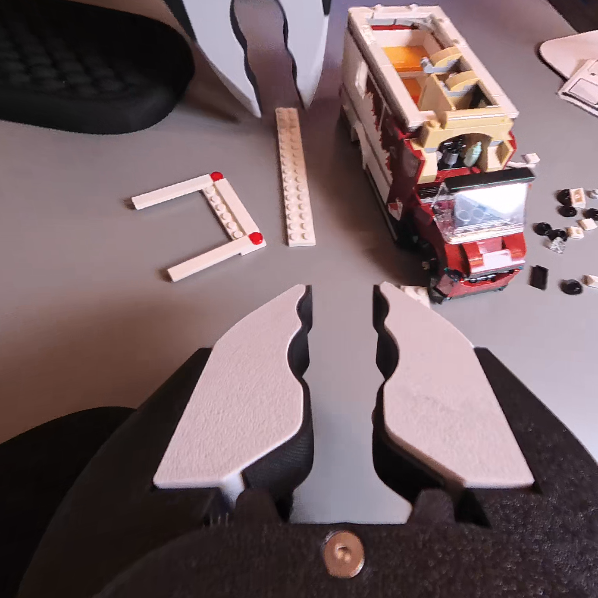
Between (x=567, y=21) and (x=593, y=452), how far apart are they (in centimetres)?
46.9

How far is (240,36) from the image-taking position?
0.703ft

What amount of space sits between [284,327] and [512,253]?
13.8 centimetres

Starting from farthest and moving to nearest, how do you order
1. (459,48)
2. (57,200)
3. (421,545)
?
(57,200), (459,48), (421,545)

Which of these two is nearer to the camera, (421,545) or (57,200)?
(421,545)

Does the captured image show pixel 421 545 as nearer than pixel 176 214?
Yes

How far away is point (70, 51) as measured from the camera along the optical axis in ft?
0.907

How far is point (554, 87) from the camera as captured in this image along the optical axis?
0.303m

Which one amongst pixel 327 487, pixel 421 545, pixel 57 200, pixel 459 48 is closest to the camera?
pixel 421 545

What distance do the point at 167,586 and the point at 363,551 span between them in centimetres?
2.7

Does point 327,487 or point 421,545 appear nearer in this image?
point 421,545

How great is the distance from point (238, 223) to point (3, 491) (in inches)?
6.23

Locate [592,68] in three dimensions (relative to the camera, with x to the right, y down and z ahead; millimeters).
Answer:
(283, -220, 304)

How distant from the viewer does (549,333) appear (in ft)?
0.608

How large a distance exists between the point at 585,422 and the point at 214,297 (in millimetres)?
210

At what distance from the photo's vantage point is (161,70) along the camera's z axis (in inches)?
10.72

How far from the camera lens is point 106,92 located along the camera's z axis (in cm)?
25.7

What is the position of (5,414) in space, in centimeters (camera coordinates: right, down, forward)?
(-12.8, 5.3, 17.3)

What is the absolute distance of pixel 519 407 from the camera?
70mm

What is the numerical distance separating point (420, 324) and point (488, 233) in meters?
0.104

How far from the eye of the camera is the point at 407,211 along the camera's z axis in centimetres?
20.3

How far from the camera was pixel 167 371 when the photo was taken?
18.1cm

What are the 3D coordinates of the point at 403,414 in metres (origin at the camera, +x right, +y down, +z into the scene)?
(0.023, 0.025, 0.072)
